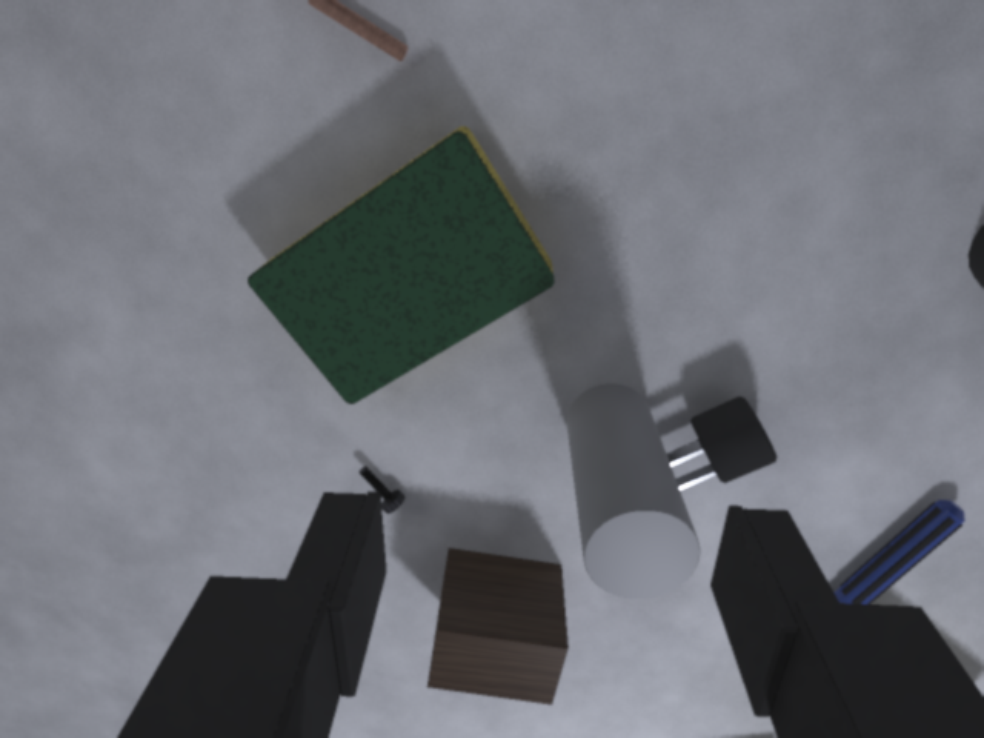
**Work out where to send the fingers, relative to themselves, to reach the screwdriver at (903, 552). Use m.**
Right: 0.174 m, down: 0.132 m, forward: 0.143 m

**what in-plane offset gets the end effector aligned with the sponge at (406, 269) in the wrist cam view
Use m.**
Left: 0.047 m, up: 0.005 m

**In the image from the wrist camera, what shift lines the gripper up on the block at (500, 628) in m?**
Left: 0.011 m, down: 0.149 m

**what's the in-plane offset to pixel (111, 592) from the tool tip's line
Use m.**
Left: 0.222 m, down: 0.184 m

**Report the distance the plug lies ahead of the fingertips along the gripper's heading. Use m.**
Approximately 0.128 m

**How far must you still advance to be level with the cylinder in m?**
Approximately 0.077 m

